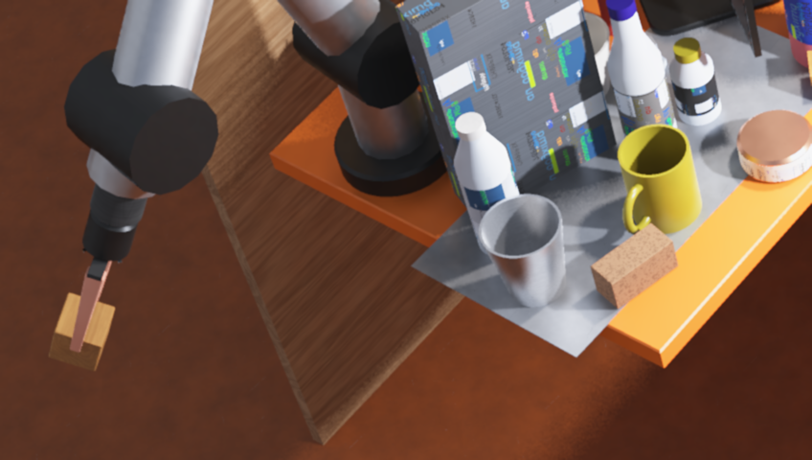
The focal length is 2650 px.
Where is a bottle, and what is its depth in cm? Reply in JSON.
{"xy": [636, 72], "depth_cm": 288.7}
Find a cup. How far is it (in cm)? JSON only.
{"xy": [527, 247], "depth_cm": 291.6}
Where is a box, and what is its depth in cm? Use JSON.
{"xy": [634, 265], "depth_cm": 284.3}
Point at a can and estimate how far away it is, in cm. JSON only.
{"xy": [776, 146], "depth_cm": 292.1}
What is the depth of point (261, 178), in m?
3.365
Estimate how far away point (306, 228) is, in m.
3.476
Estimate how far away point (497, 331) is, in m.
3.760
